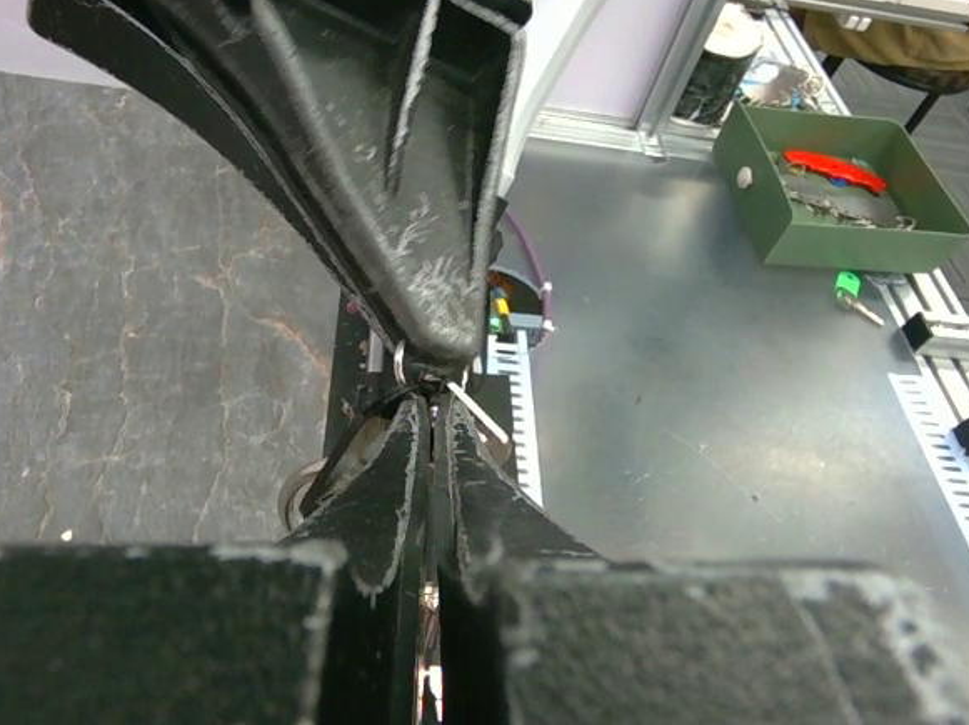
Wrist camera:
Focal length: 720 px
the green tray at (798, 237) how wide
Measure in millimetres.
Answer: 222 mm
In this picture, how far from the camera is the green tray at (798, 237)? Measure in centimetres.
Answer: 68.2 cm
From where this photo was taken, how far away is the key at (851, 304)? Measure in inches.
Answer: 27.3 in
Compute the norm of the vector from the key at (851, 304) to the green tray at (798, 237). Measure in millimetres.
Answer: 87 mm
